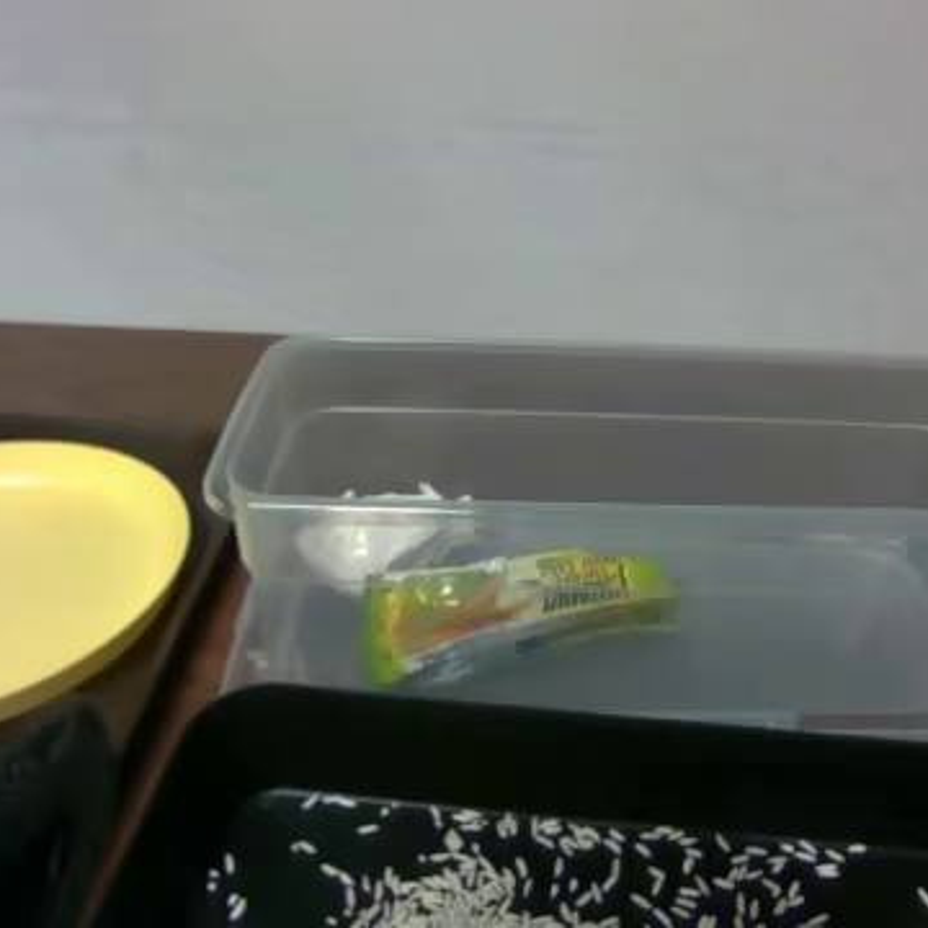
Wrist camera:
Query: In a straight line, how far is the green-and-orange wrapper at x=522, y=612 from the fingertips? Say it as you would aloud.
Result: Nine inches
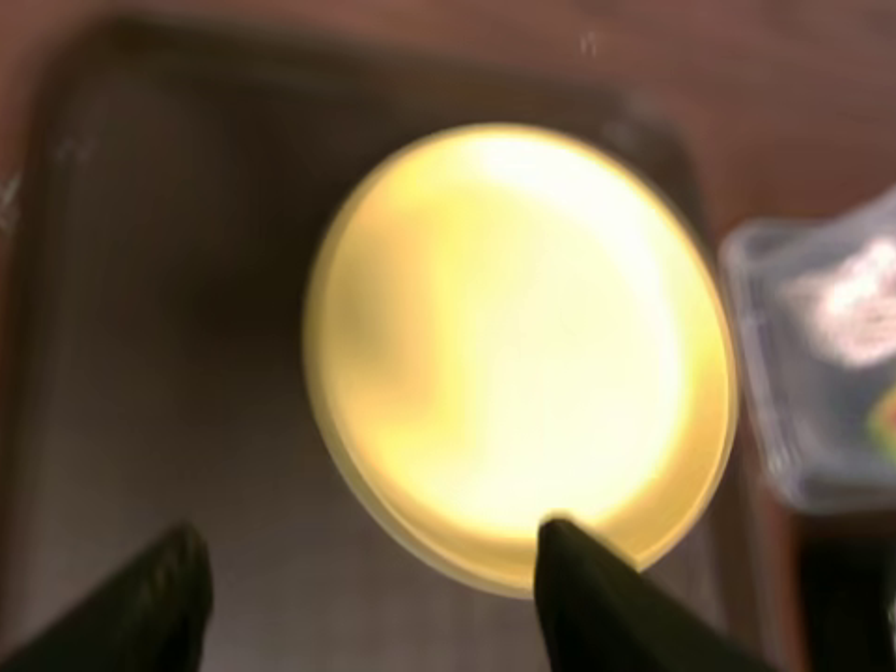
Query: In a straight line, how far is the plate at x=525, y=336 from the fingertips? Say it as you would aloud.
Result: Seven inches
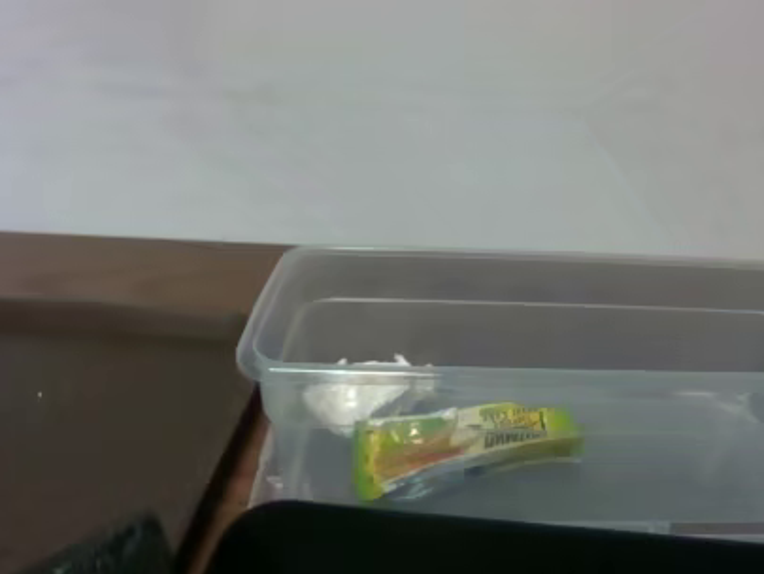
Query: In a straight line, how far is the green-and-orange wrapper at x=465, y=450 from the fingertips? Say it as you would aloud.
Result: Nine inches
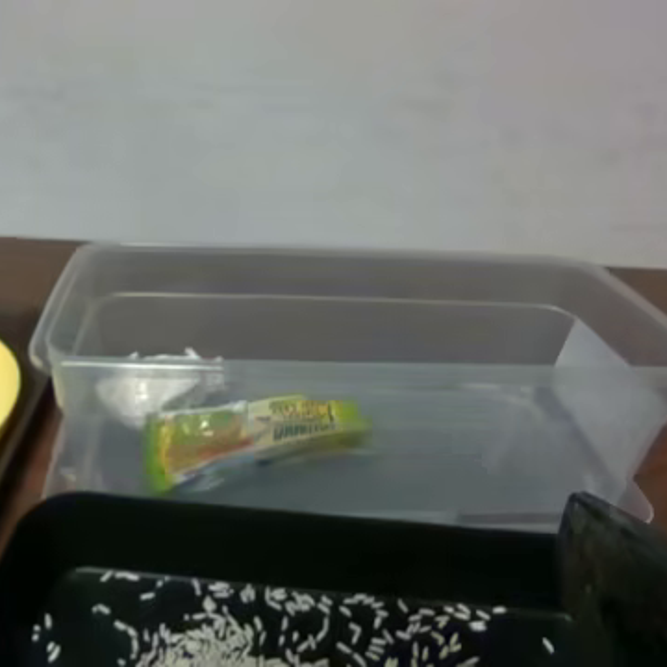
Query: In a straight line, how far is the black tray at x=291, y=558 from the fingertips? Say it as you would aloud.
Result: Seven inches
